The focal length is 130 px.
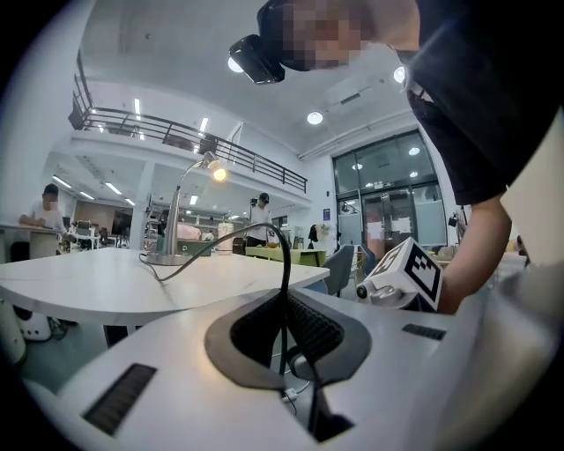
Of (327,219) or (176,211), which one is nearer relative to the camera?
(176,211)

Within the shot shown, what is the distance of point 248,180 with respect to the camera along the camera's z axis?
346.4 centimetres

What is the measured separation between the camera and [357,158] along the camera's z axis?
425.1 centimetres

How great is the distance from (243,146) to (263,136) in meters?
1.077

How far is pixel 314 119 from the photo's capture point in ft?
11.692

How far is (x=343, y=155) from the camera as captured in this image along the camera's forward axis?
184.06 inches

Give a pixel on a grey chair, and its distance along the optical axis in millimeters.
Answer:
(339,264), 925 millimeters

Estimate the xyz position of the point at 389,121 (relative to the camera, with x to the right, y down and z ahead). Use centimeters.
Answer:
(340.0, -335.2, 290.3)

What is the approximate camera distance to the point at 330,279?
904 millimetres

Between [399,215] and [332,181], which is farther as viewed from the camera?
[332,181]

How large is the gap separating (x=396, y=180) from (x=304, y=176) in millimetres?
3467

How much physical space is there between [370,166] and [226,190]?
15.859 ft

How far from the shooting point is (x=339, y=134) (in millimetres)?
4210

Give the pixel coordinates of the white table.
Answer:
[87,283]

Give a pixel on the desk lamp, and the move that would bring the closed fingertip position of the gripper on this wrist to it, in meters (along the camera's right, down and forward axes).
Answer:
(173, 220), offset (-0.366, -0.070, 0.255)

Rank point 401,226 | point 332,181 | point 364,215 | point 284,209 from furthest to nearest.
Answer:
point 284,209 → point 332,181 → point 364,215 → point 401,226

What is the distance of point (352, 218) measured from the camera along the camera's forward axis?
14.001 feet

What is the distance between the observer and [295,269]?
1.208 feet

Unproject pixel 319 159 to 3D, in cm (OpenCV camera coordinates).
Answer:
(152.1, -272.8, 508.1)

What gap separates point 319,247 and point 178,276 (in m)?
4.721
